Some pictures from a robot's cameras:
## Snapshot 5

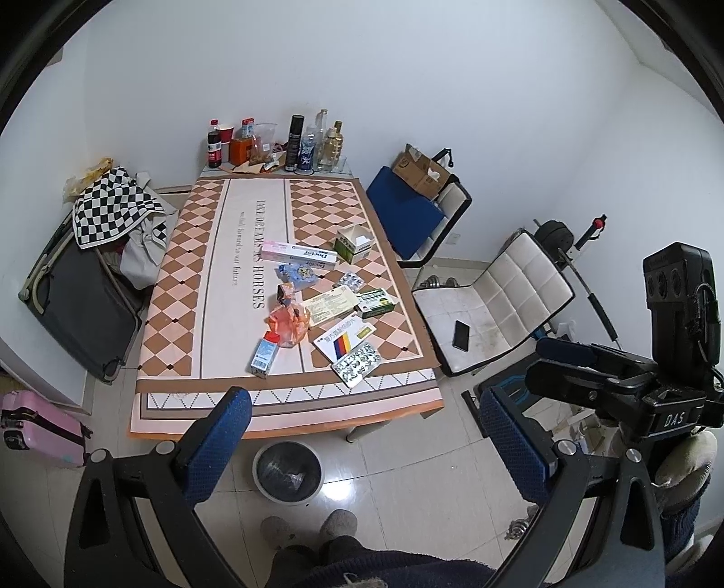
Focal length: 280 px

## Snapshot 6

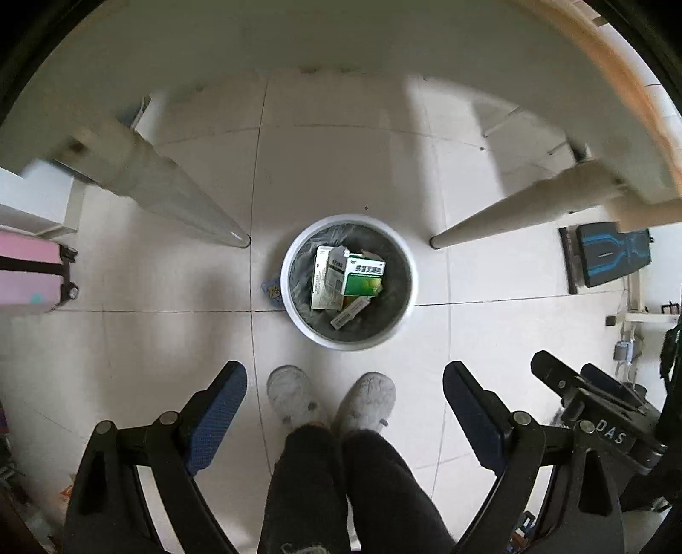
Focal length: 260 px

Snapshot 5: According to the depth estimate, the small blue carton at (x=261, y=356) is 51.2 cm from the camera.
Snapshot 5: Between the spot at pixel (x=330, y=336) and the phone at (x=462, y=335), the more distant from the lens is the phone at (x=462, y=335).
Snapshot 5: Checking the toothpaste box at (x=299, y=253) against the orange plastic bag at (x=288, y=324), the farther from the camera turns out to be the toothpaste box.
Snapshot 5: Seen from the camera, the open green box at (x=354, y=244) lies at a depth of 76.3 cm.
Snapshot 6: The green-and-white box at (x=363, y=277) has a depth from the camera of 55.4 cm.
